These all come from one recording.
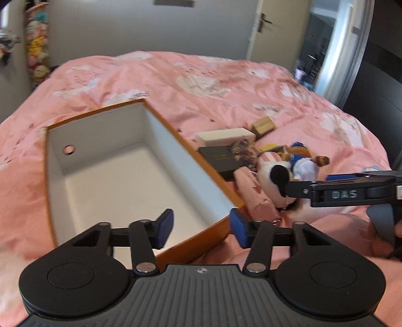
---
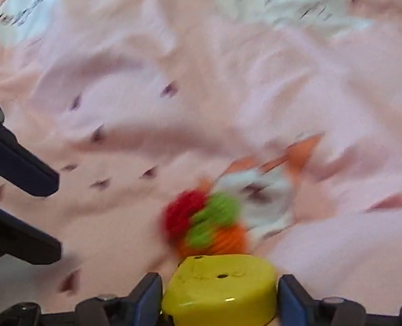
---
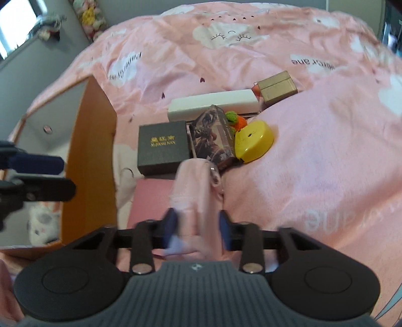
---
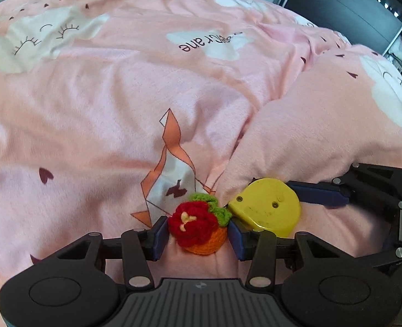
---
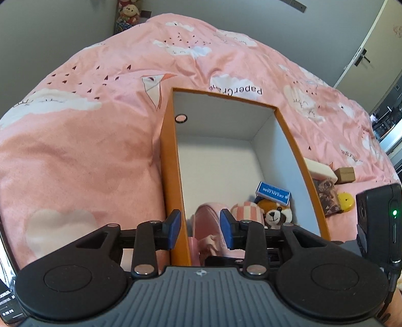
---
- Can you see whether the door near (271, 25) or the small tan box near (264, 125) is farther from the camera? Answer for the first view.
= door
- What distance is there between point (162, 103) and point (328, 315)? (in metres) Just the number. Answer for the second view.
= 0.222
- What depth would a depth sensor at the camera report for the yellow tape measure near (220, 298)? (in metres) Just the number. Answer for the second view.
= 0.115
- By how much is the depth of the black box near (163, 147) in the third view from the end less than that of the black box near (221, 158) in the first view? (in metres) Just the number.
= 0.131
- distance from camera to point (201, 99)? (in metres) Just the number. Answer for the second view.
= 0.297
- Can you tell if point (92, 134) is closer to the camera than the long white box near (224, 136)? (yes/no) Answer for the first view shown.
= Yes
